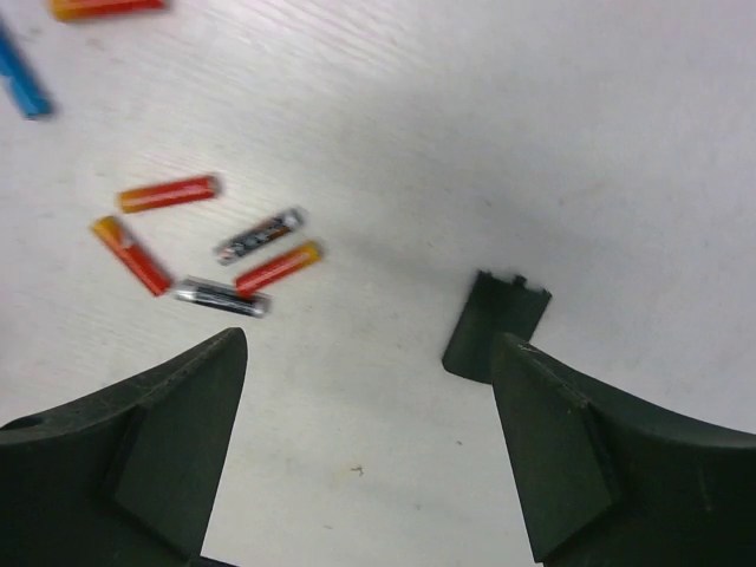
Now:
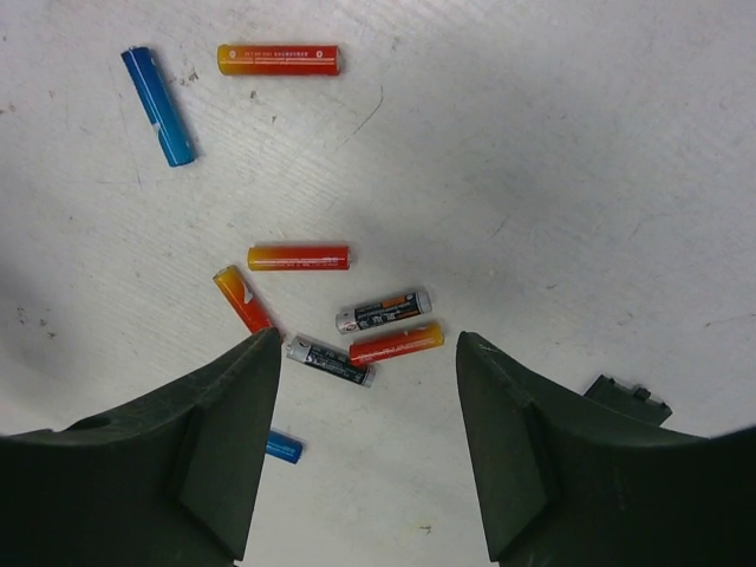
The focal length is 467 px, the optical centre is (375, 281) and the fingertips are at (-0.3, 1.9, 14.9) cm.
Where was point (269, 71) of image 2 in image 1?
[103, 12]
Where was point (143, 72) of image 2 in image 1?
out of view
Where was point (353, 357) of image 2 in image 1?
[238, 287]
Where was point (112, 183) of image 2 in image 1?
out of view
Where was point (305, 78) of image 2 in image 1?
[139, 18]
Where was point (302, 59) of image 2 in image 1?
out of view
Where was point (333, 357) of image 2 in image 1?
[221, 292]
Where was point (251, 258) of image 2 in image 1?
[122, 201]
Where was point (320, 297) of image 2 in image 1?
[198, 233]
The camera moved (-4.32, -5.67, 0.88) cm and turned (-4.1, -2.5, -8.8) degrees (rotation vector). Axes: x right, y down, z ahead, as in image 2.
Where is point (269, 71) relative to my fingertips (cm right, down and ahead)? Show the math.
Same point in image 1: (103, 12)
Lens distortion: small
With the camera's turn undone = (103, 12) rotated by (4.1, 2.5, 8.8) degrees = (165, -66)
Shift in y = -66 - 71 = -137 px
Pixels from centre = -66 - 281 = -347 px
Depth = (focal length * move down - pixels from centre * move ahead) / shift = (467 * (-5.67) - (-347) * 0.88) / (-137) = (-2647.89 - (-305.36)) / (-137) = -2342.53 / (-137) = 17.1 cm
Right of the camera = (x - centre x) * depth / focal length = (269 - 375) * 17.1 / 467 = -3.9 cm
Down from the camera = (y - centre y) * depth / focal length = (71 - 281) * 17.1 / 467 = -7.7 cm
From the fingertips = (right, down, depth) - fingertips = (-3.9, -7.7, 17.1) - (-0.3, 1.9, 14.9) = (-3.6, -9.6, 2.2) cm
Between the fingers? no
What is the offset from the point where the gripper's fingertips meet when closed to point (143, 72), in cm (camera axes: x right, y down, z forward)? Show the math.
Same point in image 1: out of view, so can't triangulate
Depth ≈ 16.7 cm
Right of the camera ≈ -8.4 cm
Down from the camera ≈ -7.6 cm
From the fingertips = (right, down, depth) - fingertips = (-8.4, -7.6, 16.7) - (-0.3, 1.9, 14.9) = (-8.1, -9.5, 1.8) cm
Between the fingers? no
